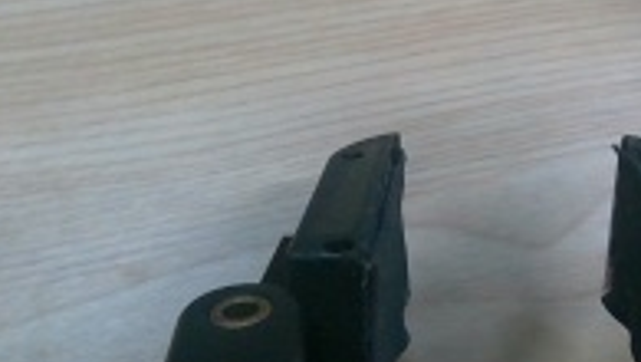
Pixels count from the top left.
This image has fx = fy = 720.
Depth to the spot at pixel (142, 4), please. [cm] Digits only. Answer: 14.7
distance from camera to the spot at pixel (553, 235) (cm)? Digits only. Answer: 11.9
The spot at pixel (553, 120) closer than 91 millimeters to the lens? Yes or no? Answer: No.
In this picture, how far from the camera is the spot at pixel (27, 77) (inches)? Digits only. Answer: 5.5
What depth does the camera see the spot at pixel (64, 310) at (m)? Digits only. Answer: 0.118
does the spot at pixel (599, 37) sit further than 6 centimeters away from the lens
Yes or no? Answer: Yes.
